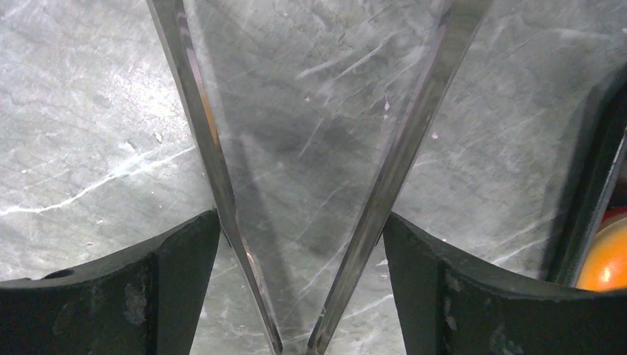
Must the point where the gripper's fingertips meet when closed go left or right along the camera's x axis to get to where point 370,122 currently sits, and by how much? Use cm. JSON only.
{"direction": "right", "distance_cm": 3.1}

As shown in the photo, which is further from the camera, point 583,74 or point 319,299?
point 319,299

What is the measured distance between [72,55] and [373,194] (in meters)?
0.14

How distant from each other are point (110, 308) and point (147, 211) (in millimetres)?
85

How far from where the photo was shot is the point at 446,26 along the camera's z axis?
0.12 metres

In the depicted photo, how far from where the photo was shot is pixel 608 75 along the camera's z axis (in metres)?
0.14

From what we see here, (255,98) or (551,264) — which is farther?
(551,264)

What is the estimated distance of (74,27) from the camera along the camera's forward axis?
114 millimetres

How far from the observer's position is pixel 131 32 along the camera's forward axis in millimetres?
116

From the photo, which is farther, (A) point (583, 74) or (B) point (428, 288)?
(A) point (583, 74)

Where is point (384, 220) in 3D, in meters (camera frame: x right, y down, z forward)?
(0.036, 0.020, 0.159)

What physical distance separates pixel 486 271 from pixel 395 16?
94mm

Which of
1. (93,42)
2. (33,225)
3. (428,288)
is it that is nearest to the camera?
(428,288)

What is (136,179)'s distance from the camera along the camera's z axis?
14.1cm

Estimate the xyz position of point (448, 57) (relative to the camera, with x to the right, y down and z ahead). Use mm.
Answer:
(55, -49, 128)

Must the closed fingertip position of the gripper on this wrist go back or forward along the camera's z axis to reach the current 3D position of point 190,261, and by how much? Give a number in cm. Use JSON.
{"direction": "back", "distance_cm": 3.3}

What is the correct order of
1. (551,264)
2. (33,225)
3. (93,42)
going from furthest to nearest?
1. (551,264)
2. (33,225)
3. (93,42)

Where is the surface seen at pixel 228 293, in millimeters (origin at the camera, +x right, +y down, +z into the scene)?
(-46, 63, 174)

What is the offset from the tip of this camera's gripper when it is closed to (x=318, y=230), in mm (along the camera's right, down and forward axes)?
(9, 8, 10)

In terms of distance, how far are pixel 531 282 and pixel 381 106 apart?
8.5 cm

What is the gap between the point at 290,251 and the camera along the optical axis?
164mm

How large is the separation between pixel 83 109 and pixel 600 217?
0.721 ft

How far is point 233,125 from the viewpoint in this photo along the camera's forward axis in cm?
13.4

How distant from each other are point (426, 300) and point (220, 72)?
108 mm

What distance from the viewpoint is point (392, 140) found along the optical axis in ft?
0.46

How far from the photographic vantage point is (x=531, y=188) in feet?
0.52

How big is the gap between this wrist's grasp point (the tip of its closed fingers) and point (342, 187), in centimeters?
2.4
